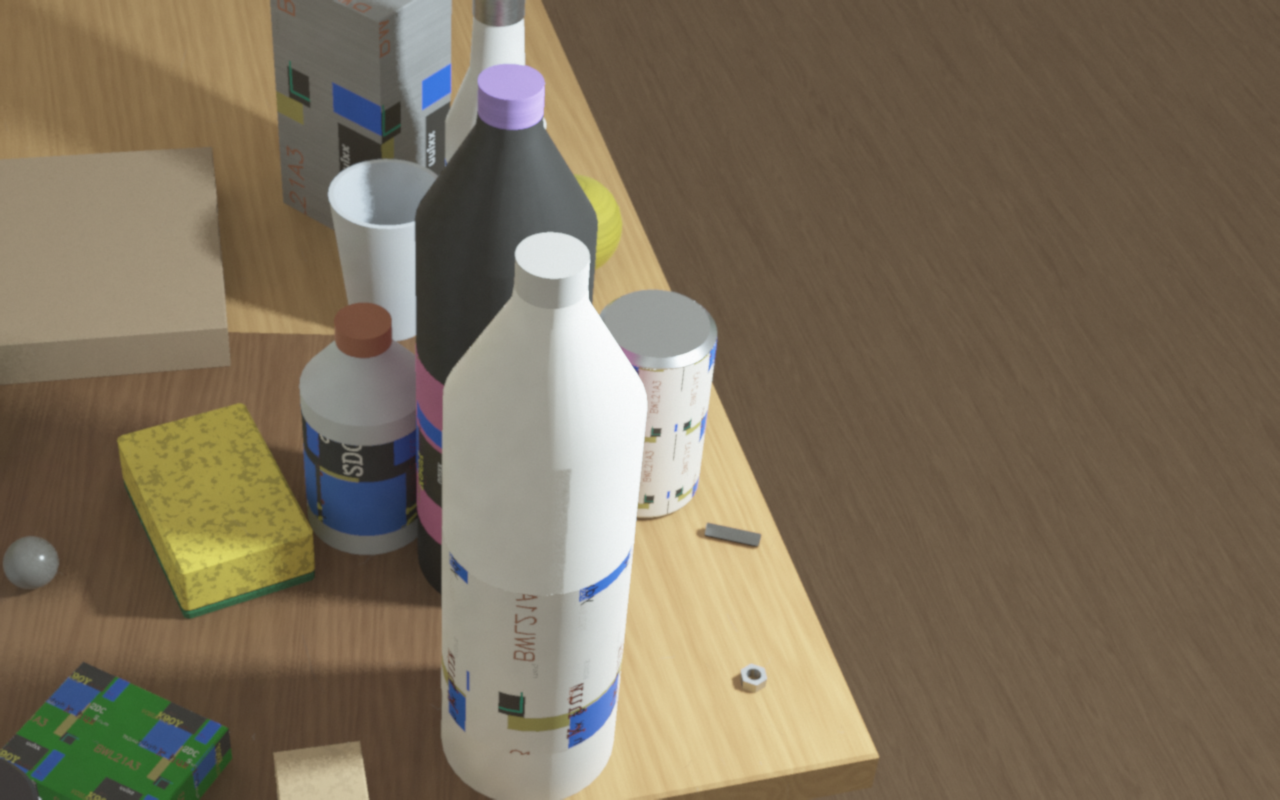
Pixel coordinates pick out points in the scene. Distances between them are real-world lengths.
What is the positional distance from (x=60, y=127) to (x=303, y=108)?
0.731ft

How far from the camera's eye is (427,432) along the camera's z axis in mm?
980

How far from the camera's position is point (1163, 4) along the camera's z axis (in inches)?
125.25

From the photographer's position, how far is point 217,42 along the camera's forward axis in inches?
56.79

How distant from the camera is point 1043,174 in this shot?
2790 millimetres

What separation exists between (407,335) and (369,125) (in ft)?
0.438

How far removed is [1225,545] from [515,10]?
1446mm

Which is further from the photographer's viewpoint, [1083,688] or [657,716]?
[1083,688]

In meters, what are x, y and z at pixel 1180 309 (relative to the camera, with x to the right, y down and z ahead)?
(0.726, -0.122, 2.577)

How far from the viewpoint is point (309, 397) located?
39.83 inches

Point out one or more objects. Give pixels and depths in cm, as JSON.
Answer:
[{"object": "ball", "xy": [30, 562], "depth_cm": 101.4}, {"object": "can", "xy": [672, 388], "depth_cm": 103.5}]

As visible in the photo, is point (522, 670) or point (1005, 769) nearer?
point (522, 670)

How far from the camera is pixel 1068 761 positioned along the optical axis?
6.555 feet

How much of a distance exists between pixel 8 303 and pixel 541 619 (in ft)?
1.557

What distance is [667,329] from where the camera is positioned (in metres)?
1.042

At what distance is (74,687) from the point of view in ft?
3.127

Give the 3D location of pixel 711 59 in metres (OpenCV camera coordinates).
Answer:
(0.110, -0.525, 2.956)

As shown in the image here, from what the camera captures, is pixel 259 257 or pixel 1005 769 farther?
pixel 1005 769
